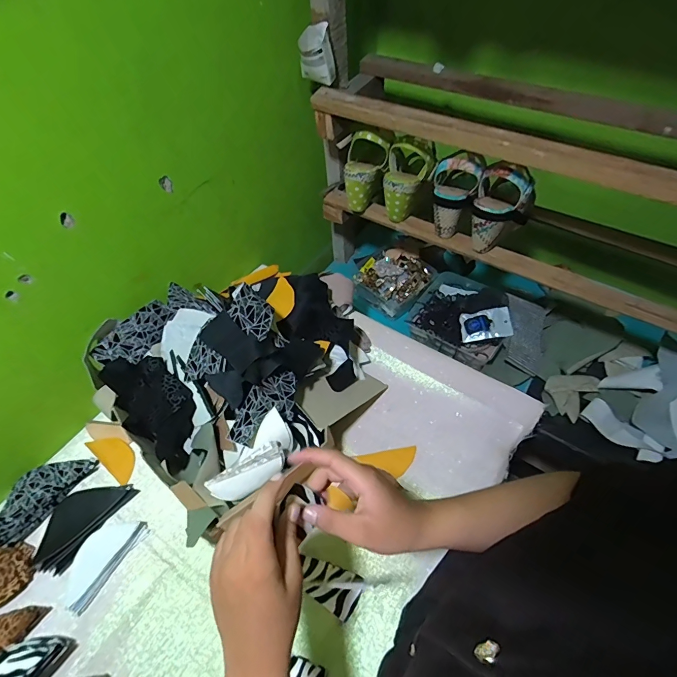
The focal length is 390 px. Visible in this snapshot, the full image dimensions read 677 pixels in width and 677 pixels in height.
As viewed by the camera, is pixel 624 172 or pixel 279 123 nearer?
pixel 624 172

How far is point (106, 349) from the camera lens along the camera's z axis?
0.609m

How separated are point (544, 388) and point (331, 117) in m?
0.652

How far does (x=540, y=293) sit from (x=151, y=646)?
0.925m

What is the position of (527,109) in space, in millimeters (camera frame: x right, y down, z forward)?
(306, -372, 640)

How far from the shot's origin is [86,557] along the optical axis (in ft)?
1.766

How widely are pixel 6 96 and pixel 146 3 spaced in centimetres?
19.2

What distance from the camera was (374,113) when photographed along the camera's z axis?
62.3 cm

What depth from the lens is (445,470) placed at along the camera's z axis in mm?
602

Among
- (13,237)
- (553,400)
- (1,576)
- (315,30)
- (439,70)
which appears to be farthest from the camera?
(553,400)

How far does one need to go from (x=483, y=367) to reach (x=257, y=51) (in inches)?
27.58

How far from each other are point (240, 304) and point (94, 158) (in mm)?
254

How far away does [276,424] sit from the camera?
1.614 ft

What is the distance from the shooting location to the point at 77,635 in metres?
0.507

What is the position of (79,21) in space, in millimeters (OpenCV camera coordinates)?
(-276, -339, 421)

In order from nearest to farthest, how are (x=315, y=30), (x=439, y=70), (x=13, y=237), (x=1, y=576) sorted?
(x=13, y=237)
(x=1, y=576)
(x=315, y=30)
(x=439, y=70)

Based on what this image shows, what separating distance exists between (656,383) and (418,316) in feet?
1.453

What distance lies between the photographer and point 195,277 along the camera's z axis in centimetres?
72.7

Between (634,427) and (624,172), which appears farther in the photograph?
(634,427)

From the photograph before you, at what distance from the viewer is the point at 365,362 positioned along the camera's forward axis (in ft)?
2.314

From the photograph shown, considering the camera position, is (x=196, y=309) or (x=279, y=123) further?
(x=279, y=123)

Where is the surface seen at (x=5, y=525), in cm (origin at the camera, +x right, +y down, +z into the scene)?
(-47.0, 26.4, 55.7)

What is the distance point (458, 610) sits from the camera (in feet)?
0.891
